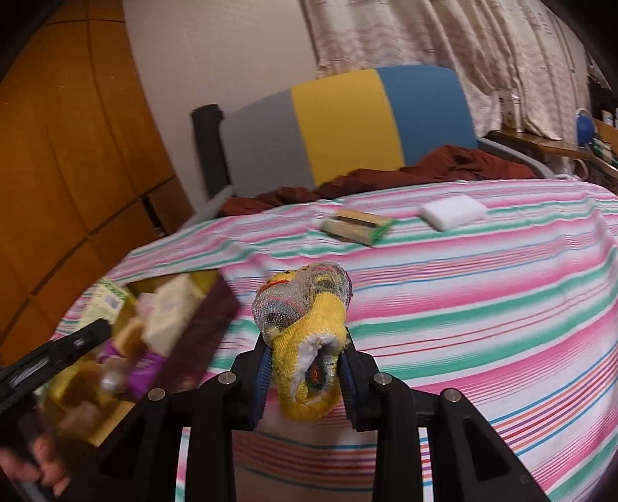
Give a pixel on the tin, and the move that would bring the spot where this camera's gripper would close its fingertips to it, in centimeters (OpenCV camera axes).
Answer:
(201, 324), offset (-9.6, 1.5, 7.3)

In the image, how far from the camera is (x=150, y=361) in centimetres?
19.5

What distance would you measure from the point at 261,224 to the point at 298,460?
0.388 metres

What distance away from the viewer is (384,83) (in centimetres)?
69.4

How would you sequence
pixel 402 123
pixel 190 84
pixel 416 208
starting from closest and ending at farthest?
pixel 416 208, pixel 402 123, pixel 190 84

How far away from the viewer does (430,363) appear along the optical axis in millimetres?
146

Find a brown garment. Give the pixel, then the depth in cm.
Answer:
(386, 178), 43.8 cm

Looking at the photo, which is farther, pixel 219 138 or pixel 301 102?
pixel 219 138

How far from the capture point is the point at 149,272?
1.567ft

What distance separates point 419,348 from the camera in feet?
0.522

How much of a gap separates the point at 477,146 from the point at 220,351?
1144 mm

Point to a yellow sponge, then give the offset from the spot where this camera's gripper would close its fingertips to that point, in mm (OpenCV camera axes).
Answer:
(309,336), offset (1, -12, -46)

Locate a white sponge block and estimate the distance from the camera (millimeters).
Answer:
[454,211], 269 millimeters

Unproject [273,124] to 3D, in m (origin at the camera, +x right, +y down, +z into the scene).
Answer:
(-0.127, -0.617, 0.863)

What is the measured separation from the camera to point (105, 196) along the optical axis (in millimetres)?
770

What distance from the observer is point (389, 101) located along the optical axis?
0.719 m

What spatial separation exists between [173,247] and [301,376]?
57.6 cm

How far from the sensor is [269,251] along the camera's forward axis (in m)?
0.344

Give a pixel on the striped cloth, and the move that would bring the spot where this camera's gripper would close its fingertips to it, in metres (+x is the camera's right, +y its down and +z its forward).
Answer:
[464,294], offset (0.148, -0.014, 0.054)

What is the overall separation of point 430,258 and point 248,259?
0.246 metres

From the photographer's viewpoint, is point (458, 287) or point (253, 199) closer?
point (458, 287)

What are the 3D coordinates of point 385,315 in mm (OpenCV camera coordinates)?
(72, 40, 197)
